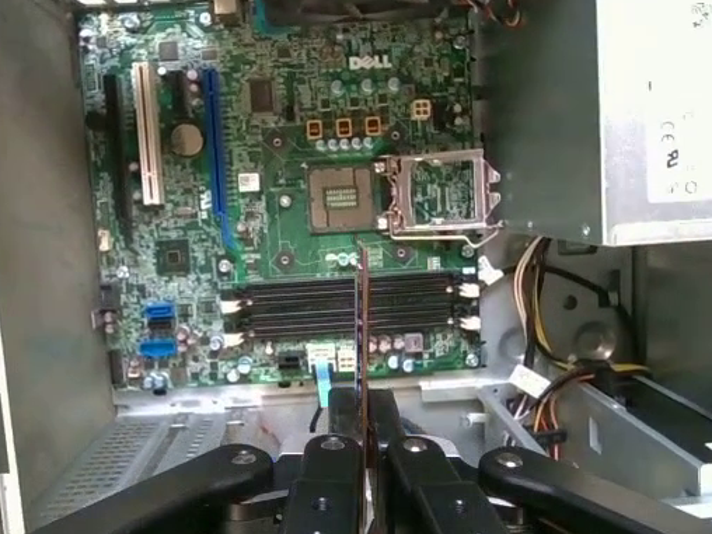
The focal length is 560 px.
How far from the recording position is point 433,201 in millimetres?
359

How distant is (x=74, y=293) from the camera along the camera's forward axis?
315 millimetres

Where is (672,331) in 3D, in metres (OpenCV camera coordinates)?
(0.189, 0.038, 0.342)

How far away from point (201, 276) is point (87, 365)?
87 millimetres

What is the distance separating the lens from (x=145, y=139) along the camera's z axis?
328 mm

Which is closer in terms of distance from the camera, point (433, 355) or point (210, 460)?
point (210, 460)

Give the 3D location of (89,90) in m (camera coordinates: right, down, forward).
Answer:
(-0.168, -0.111, 0.335)

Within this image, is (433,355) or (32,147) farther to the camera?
(433,355)

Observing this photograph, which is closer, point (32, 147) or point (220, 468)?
point (220, 468)

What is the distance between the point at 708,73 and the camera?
217mm

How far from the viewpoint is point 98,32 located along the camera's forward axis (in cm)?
33.1

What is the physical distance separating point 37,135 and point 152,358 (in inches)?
6.05

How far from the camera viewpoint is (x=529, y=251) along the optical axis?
0.36 meters

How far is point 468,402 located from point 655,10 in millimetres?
262

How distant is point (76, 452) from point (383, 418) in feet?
0.80

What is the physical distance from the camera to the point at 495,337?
0.38 m

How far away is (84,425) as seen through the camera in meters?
0.32
